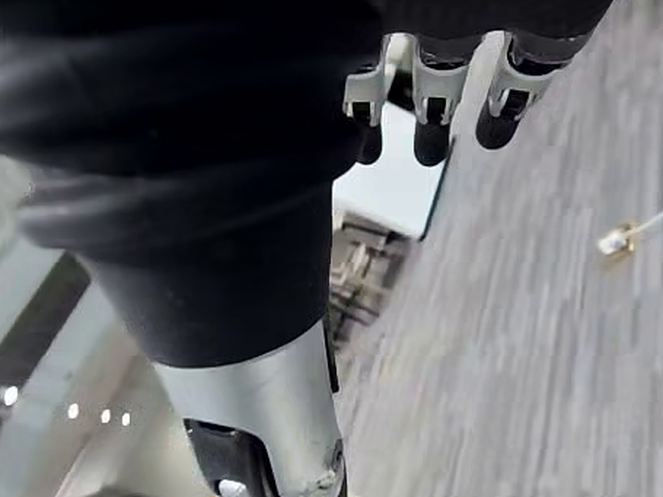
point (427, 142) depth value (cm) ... 17
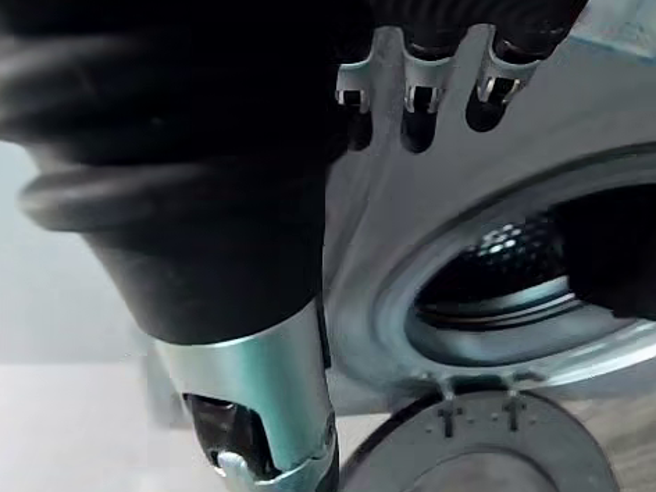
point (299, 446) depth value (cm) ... 10
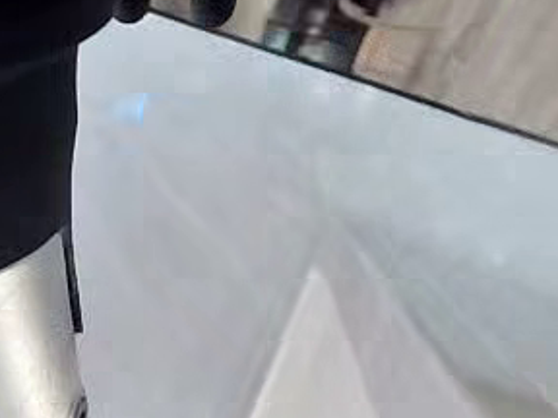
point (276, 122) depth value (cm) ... 50
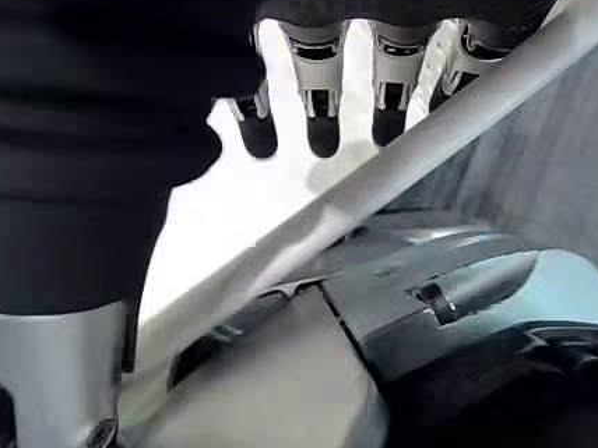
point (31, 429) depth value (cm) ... 8
